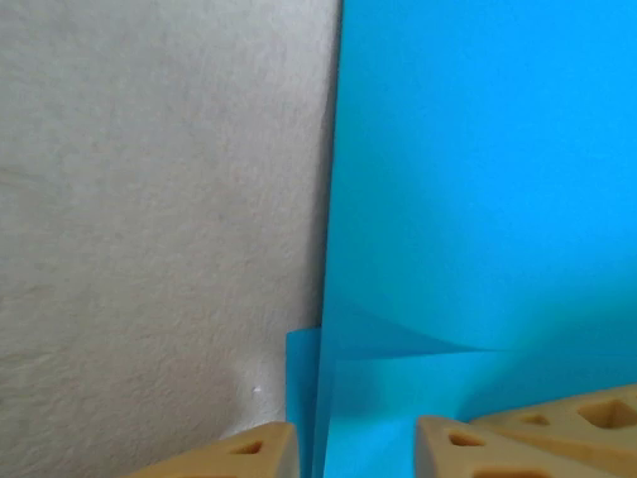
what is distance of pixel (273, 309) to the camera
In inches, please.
Pixel (273, 309) sits about 4.0 inches away.
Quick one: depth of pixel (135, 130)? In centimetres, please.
Around 7.8 centimetres.
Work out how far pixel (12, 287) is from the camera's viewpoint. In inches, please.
Somewhere near 2.8 inches.
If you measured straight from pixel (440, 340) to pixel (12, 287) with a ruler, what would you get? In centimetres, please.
Close to 8.0 centimetres.
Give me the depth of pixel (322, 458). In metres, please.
0.105 metres.
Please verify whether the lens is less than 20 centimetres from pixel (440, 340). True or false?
true
